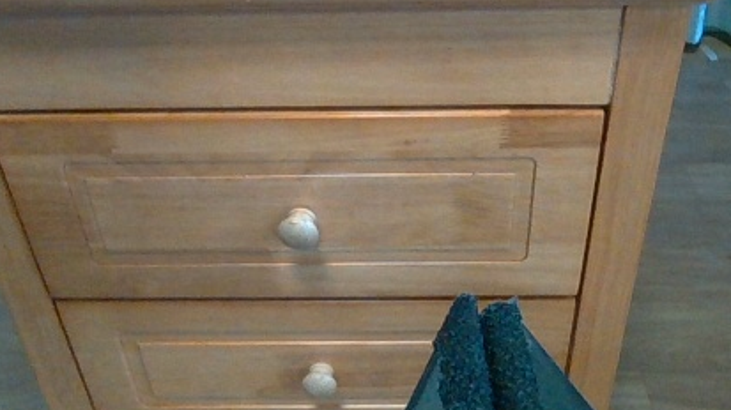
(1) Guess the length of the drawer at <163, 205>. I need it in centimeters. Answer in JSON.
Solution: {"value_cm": 36.1}
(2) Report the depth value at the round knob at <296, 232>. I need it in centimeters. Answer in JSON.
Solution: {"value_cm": 42.9}
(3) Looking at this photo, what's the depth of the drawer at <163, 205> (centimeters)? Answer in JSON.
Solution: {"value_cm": 44.2}
